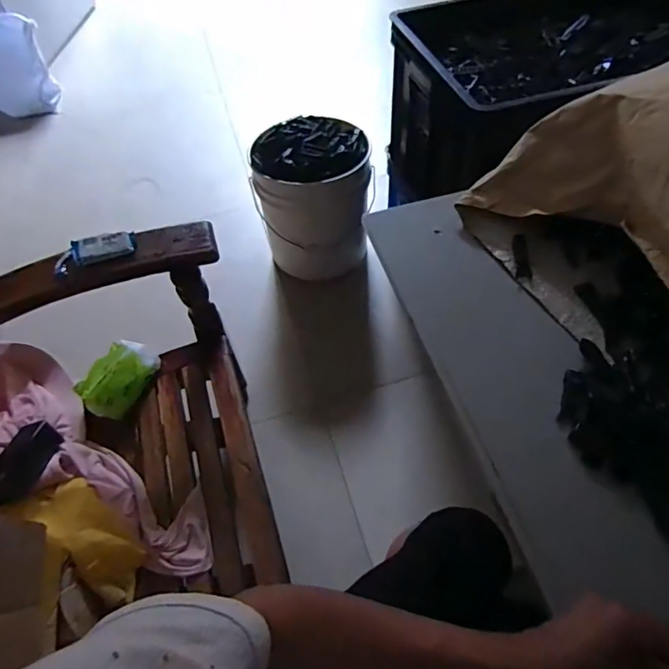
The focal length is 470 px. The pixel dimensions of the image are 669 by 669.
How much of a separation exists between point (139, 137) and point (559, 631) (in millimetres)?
1763

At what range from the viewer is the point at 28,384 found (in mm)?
809

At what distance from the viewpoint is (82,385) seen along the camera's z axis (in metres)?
0.75

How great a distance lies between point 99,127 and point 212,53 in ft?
1.79

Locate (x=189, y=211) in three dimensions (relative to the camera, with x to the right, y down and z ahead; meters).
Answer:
(-0.502, -0.423, 1.655)

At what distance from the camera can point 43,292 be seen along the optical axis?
2.252 ft

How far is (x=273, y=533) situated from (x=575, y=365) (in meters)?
0.46

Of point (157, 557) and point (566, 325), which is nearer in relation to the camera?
point (566, 325)

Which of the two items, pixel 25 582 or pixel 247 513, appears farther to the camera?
pixel 247 513

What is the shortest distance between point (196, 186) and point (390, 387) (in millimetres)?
1066

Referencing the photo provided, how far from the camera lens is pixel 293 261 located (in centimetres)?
118.4

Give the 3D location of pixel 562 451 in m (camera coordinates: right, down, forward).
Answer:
(0.228, 0.118, 0.470)

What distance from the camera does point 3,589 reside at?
0.48 m

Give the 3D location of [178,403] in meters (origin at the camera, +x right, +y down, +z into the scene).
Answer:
(-0.263, 0.117, 0.799)

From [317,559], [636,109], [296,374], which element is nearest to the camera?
[636,109]

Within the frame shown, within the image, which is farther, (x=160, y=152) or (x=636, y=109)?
(x=160, y=152)

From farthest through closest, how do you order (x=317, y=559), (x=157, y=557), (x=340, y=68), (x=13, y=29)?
(x=340, y=68), (x=13, y=29), (x=317, y=559), (x=157, y=557)

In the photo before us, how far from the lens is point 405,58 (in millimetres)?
898

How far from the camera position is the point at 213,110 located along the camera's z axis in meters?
1.67

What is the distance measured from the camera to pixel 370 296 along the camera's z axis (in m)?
1.17

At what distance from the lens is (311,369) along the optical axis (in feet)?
3.80

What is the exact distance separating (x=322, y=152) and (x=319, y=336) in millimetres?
424

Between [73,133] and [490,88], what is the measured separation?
1397 mm
